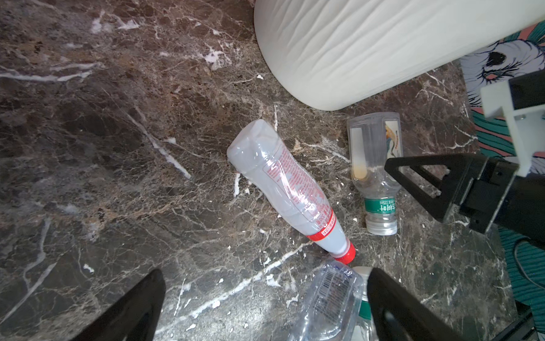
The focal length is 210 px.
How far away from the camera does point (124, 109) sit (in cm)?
19.7

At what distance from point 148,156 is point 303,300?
0.237 m

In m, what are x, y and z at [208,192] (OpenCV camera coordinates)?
(-0.071, 0.022, 0.225)

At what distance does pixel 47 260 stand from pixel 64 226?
0.025m

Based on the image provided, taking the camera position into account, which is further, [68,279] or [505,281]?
[505,281]

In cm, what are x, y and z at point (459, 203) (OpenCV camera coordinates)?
(17.2, 2.8, 19.8)

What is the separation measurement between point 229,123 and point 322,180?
0.152 meters

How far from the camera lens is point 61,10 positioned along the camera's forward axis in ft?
0.599

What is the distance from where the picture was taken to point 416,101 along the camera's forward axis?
45.6cm

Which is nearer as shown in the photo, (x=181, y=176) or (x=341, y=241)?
(x=181, y=176)

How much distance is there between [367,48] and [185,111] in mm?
194

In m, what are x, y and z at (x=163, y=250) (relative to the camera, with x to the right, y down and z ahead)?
(-0.106, 0.072, 0.198)

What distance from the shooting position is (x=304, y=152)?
0.966 ft

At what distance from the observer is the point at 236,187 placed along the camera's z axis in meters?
0.241

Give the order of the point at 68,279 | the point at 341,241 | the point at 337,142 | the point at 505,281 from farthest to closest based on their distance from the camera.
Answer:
the point at 505,281
the point at 337,142
the point at 341,241
the point at 68,279

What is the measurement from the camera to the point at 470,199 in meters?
0.203

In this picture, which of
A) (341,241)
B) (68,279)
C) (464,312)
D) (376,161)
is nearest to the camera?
(68,279)

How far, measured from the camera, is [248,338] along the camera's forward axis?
8.85 inches

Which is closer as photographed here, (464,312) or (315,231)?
(315,231)

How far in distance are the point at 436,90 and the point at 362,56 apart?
44.0cm

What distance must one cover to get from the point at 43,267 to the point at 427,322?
9.75 inches

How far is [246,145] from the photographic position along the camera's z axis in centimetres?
18.9

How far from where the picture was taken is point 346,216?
316 mm
